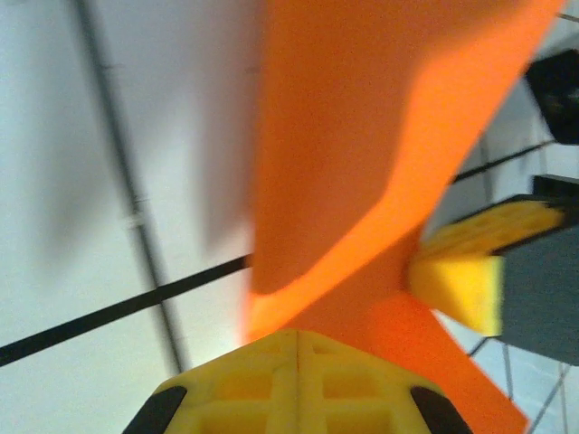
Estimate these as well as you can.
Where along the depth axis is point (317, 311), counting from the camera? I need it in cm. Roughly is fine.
13 cm
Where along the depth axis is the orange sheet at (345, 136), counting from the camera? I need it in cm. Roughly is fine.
12 cm
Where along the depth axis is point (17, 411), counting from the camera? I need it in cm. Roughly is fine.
8 cm
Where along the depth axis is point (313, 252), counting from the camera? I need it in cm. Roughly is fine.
12 cm
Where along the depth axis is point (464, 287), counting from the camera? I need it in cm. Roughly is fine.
14 cm
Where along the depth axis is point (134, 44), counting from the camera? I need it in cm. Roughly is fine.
9 cm
